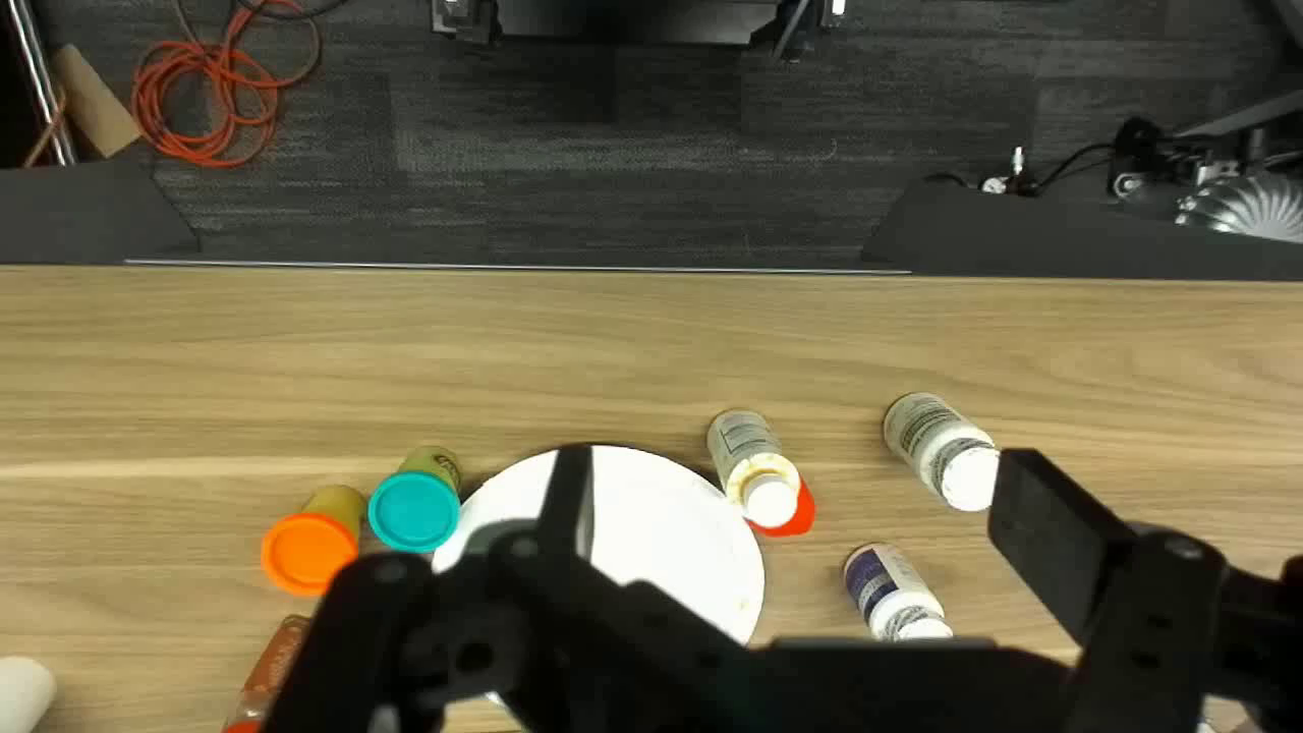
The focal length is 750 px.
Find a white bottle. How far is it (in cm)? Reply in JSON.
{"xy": [932, 444], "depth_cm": 43.7}
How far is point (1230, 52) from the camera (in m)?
1.505
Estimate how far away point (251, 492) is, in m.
0.472
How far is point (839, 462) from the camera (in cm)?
49.9
